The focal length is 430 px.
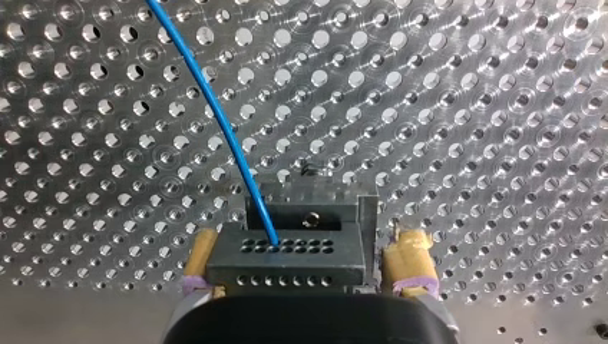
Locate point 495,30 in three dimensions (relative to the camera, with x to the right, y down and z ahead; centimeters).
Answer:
(9.6, -7.8, 22.0)

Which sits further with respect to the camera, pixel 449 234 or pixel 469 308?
pixel 469 308

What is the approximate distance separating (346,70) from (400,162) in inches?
2.51

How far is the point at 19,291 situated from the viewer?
12.27 inches

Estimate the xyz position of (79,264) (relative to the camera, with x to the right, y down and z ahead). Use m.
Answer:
(-0.156, 0.055, 0.298)

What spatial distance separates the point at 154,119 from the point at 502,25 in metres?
0.193

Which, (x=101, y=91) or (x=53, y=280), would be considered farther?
(x=53, y=280)

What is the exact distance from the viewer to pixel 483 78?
231mm

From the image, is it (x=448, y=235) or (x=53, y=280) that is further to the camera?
(x=53, y=280)

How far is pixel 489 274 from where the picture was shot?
11.46 inches

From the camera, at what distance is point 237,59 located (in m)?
0.230

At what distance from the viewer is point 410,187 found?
262 millimetres

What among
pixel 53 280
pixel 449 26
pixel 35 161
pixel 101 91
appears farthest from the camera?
pixel 53 280

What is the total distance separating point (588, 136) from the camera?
24.4 centimetres

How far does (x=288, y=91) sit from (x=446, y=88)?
0.086 meters

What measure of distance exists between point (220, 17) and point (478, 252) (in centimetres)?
21.3

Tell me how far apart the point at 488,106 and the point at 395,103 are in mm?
51

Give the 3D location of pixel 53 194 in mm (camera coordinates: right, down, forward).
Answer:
(-158, 6, 273)

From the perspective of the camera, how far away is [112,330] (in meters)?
0.327

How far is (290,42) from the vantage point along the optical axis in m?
0.225

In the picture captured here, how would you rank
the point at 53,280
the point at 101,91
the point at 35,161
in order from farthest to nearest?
the point at 53,280 → the point at 35,161 → the point at 101,91

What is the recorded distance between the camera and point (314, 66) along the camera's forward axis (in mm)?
231

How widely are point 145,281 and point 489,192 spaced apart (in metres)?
0.236
